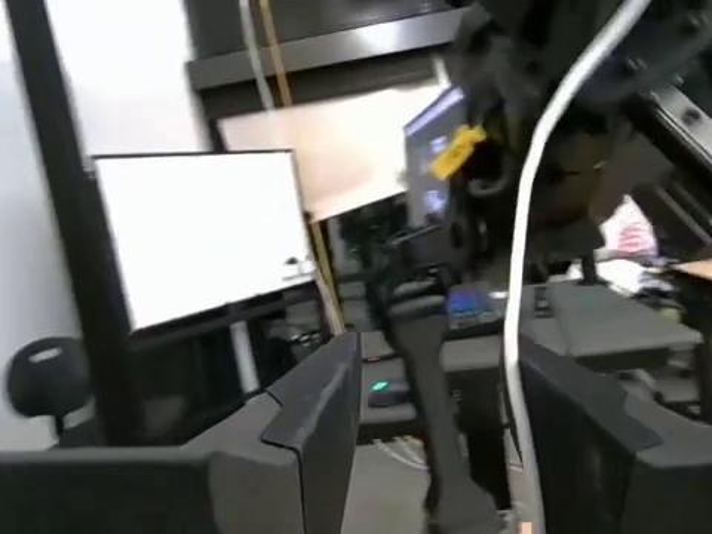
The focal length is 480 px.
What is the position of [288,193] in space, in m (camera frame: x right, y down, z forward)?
(-0.436, -0.482, 3.190)

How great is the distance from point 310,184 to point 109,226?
4.442 feet

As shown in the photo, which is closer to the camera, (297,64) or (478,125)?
(478,125)

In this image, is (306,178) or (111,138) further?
(306,178)

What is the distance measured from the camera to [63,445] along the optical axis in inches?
70.90

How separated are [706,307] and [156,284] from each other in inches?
109.14

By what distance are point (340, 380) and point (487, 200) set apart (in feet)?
0.793

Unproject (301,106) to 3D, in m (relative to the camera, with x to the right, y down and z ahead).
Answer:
(-0.368, -1.115, 3.353)

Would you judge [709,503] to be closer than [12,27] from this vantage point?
Yes

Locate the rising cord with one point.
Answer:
[516, 297]

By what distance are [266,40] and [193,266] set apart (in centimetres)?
166.2

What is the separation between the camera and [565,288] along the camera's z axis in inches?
49.46

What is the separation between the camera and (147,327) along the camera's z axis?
8.483 feet

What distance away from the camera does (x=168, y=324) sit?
2.668m

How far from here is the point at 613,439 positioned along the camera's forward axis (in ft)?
0.194

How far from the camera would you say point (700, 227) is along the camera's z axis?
0.147 meters

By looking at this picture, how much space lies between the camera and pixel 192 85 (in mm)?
3354

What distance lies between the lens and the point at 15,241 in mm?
2644
